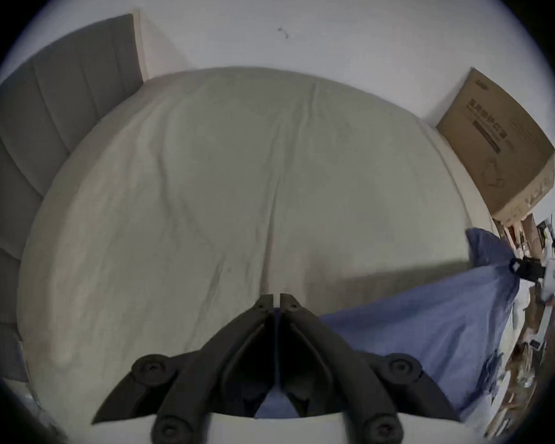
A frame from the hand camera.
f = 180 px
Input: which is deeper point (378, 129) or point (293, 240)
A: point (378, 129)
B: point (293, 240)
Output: A
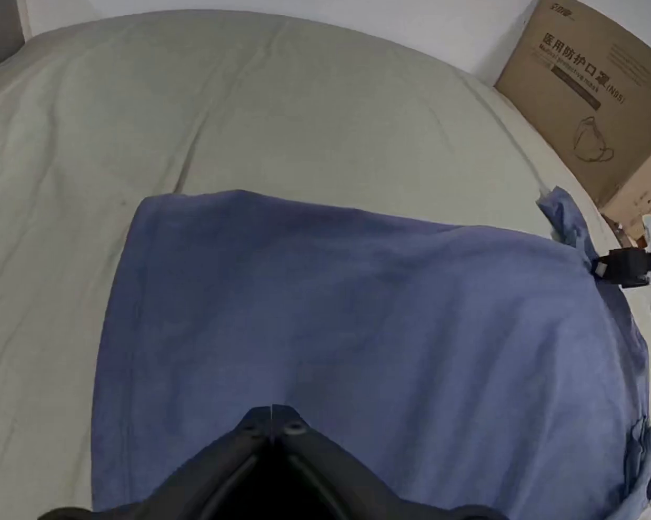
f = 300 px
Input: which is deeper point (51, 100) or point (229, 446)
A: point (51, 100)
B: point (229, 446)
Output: A
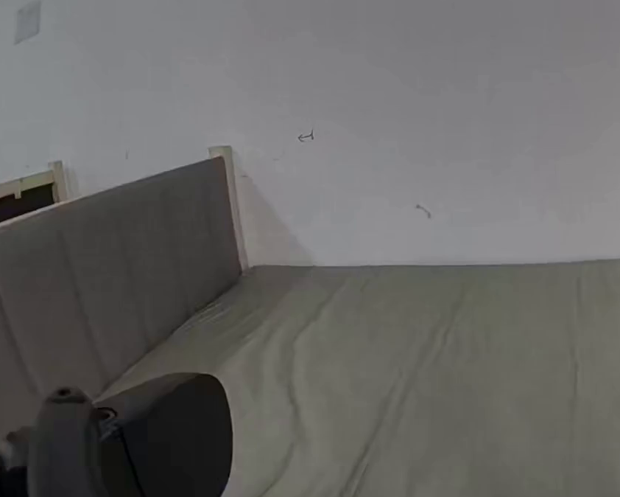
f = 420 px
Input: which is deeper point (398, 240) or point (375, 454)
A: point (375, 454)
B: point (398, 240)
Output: B
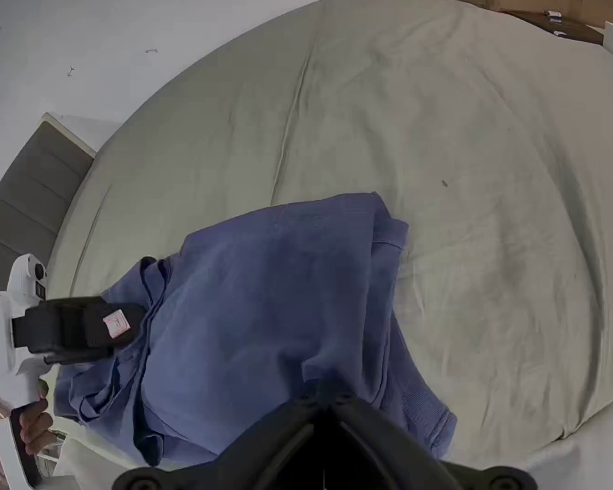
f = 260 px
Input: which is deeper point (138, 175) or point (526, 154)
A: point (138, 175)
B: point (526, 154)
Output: A
